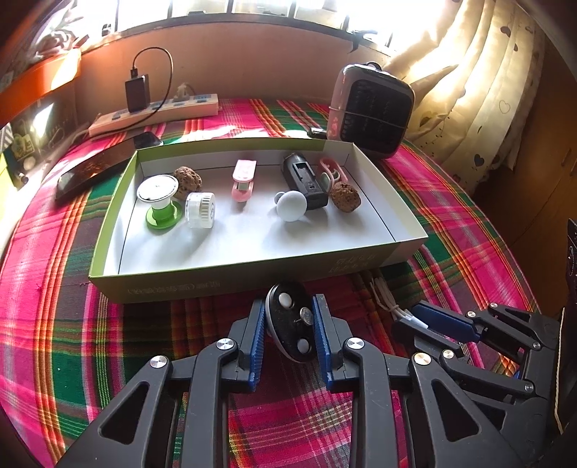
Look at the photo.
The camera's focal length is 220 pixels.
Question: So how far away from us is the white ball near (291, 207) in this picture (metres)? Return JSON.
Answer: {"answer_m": 0.173}

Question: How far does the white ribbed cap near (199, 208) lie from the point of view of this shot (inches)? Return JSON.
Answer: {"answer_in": 5.7}

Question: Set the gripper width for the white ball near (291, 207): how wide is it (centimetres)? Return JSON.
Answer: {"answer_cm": 2.6}

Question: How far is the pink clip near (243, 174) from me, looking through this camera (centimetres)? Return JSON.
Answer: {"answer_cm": 17.6}

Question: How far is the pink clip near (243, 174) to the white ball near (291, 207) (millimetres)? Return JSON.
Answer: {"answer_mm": 49}

